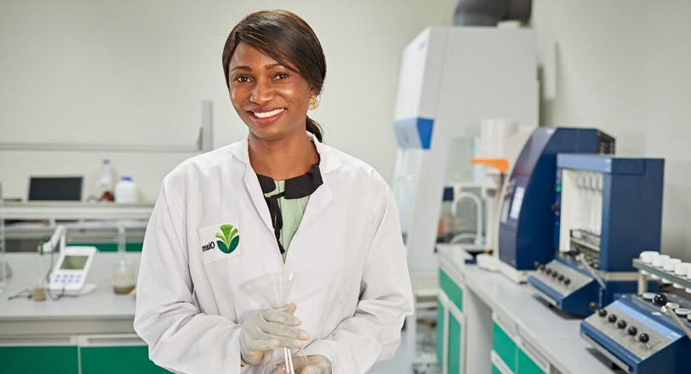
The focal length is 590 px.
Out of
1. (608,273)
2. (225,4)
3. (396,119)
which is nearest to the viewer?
(608,273)

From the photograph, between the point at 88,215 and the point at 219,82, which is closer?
the point at 88,215

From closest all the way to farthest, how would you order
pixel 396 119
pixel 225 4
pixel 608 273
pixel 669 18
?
pixel 608 273 → pixel 669 18 → pixel 225 4 → pixel 396 119

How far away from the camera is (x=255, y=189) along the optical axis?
1289 mm

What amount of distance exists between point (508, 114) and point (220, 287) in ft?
8.59

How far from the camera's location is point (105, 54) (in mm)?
4777

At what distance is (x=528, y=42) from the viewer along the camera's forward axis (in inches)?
137

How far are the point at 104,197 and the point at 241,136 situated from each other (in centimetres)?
178

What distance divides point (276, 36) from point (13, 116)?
4407 mm

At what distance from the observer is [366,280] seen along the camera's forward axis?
1364mm

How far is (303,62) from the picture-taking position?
121 centimetres

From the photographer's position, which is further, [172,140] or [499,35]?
[172,140]

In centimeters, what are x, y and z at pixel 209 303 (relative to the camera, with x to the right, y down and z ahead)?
(-30, 26, 129)

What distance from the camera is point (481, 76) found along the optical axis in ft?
11.3

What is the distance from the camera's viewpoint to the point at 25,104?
4746 mm

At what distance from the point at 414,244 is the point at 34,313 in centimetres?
212

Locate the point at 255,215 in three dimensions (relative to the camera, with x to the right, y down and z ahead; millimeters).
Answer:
(-195, 62, 1279)

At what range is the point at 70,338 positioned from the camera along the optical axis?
7.13 ft

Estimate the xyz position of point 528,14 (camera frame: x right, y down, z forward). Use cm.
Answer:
(125, -117, 401)

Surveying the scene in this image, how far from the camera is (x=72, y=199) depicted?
4.63m

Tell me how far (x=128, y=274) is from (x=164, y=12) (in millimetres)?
2952

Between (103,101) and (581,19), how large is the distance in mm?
3634

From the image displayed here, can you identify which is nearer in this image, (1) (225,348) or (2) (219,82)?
(1) (225,348)
